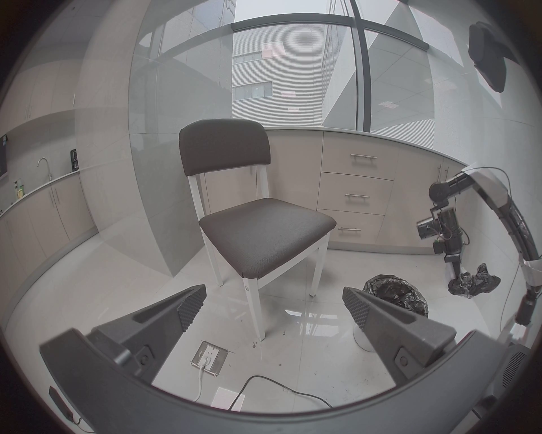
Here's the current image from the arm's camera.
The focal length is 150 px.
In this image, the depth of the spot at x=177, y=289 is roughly 695 millimetres.
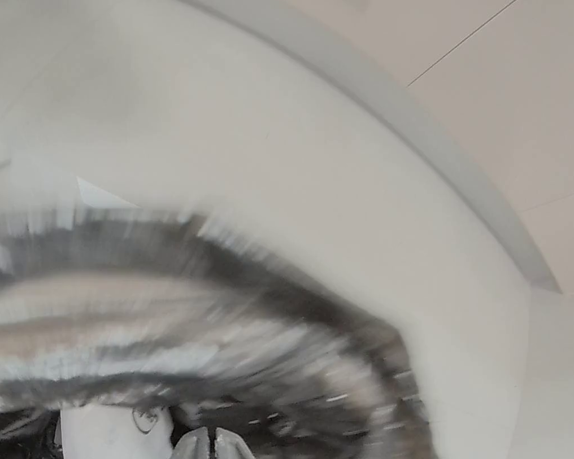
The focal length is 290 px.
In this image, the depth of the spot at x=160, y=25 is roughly 406 millimetres.
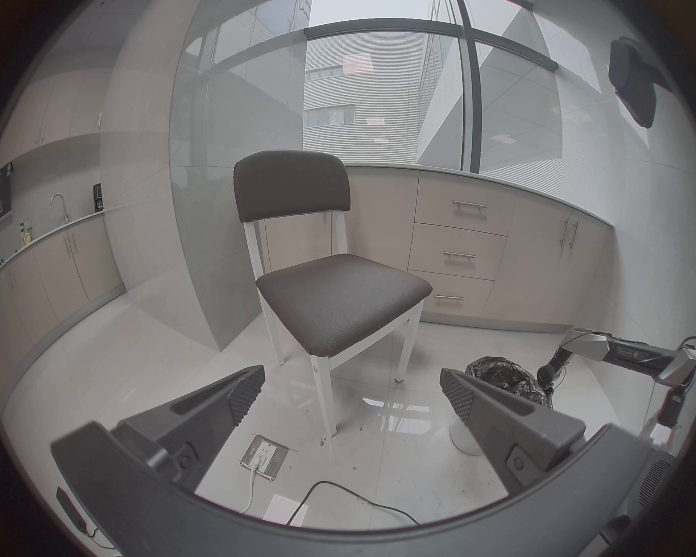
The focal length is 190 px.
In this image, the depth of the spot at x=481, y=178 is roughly 612 millimetres.
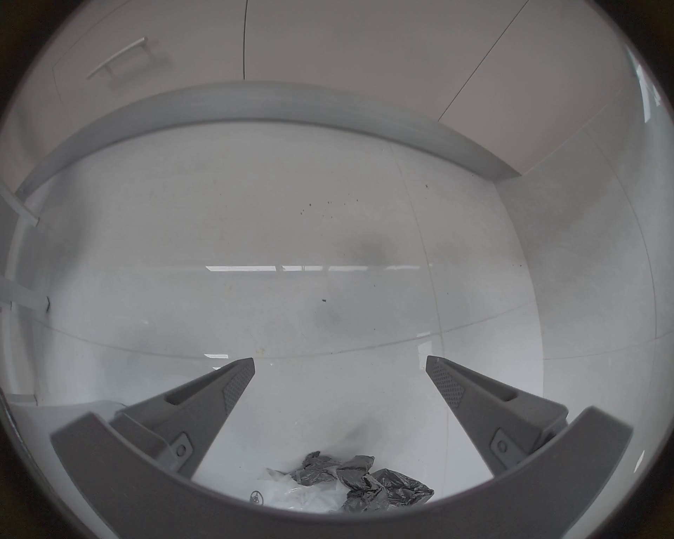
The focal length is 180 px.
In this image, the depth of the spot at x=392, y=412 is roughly 205 millimetres.
